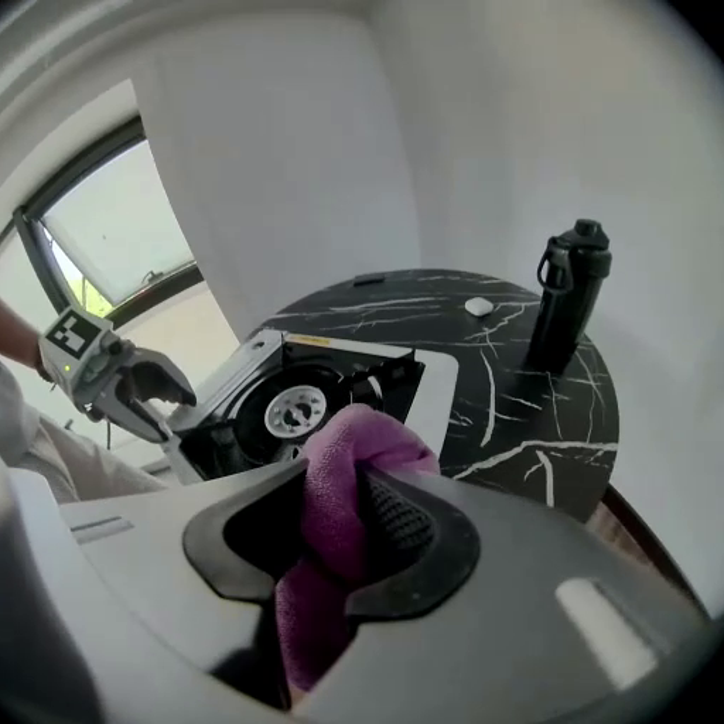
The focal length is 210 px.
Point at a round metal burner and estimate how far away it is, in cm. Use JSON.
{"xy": [294, 413], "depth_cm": 22.0}
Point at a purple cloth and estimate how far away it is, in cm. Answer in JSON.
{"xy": [328, 539], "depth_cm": 7.4}
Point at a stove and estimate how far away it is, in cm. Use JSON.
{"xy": [282, 385], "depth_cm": 25.0}
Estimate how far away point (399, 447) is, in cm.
10.5
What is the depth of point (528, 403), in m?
0.224
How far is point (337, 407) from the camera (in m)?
0.204
